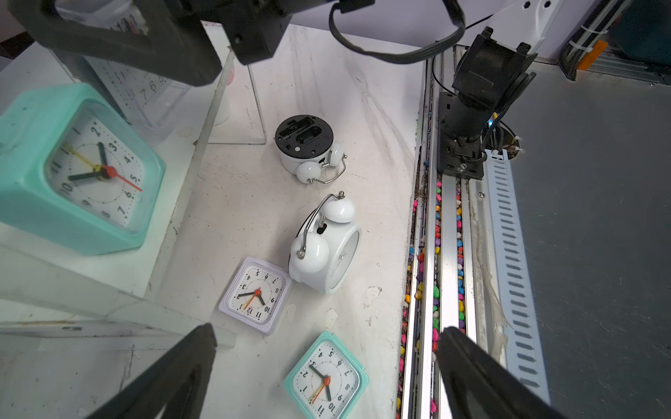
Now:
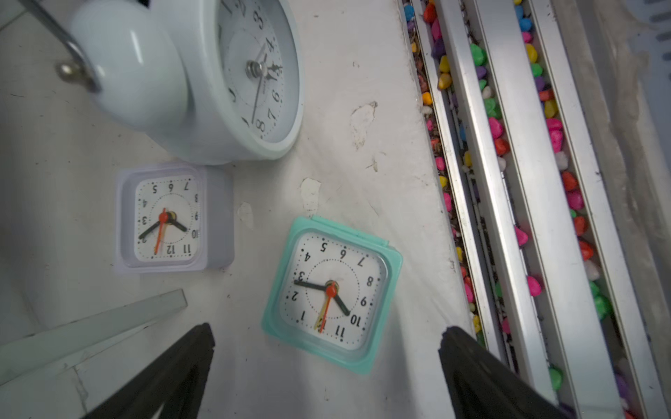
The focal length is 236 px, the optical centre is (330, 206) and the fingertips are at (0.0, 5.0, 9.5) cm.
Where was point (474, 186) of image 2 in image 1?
[417, 363]
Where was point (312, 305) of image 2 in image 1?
[312, 384]
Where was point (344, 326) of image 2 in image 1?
[324, 407]
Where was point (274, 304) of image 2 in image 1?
[293, 373]
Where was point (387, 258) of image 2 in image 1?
[361, 378]
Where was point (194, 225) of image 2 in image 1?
[268, 304]
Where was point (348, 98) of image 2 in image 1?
[369, 279]
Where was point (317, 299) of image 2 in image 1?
[316, 383]
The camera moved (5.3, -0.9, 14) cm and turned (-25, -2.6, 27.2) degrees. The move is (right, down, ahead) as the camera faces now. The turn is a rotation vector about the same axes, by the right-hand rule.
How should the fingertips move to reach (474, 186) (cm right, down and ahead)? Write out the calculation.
Match in image 1: (417, 363)
Lens distortion: small, but non-square pixels can throw off triangulation
Depth by eye ~ 15.8 cm
Right of the camera = (x - centre x) * depth / focal length = (474 - 330) * 15.8 / 236 = 9.6 cm
Down from the camera = (y - centre y) * depth / focal length = (186 - 206) * 15.8 / 236 = -1.3 cm
From the fingertips = (right, down, depth) - fingertips = (9.6, -1.3, 15.8) - (0.0, 5.0, 9.5) = (9.6, -6.3, 6.3) cm
Between the fingers? no
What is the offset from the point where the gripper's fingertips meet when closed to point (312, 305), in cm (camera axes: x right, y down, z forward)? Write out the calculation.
Match in image 1: (312, 384)
Lens distortion: small, but non-square pixels can throw off triangulation
Depth by eye ~ 12.7 cm
Right of the camera ~ -1.0 cm
Down from the camera ~ 5.0 cm
From the fingertips = (right, down, depth) - fingertips = (-1.0, 5.0, 12.7) - (0.0, 5.0, 9.5) = (-1.0, 0.0, 3.2) cm
Between the fingers? no
